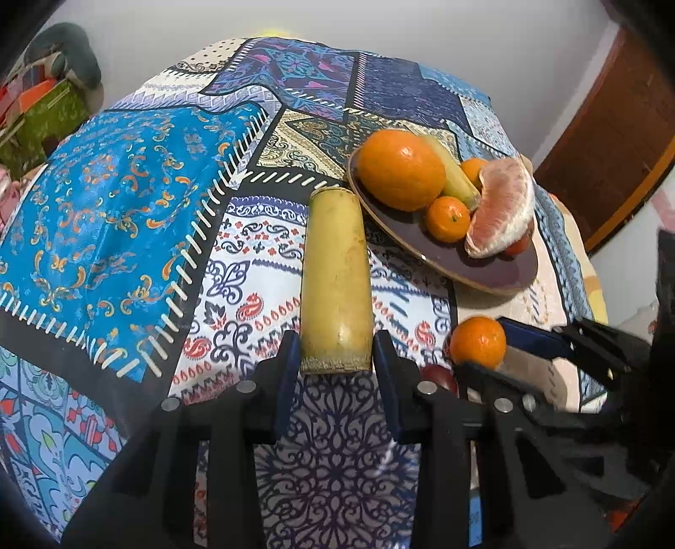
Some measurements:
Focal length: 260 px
[request] Which side of the image centre is crowded by the yellow-green fruit at (458, 186), left or right?
[reply] Right.
[request] Suppose the long yellow fruit at (336, 303) and the peeled pomelo wedge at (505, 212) swapped spots. In the image, which side of the peeled pomelo wedge would the long yellow fruit at (336, 303) then be on: right or left?
[reply] Right.
[request] If this photo were rotated 180 degrees, which side would the patterned blue patchwork cloth at (153, 252) be on, right or left?
[reply] Right.
[request] Is the claim 'the peeled pomelo wedge is not on the left side of the photo' correct?
[reply] Yes.
[request] If only the left half of the picture were kept, would the part of the patterned blue patchwork cloth at (153, 252) be cropped out?
[reply] No.
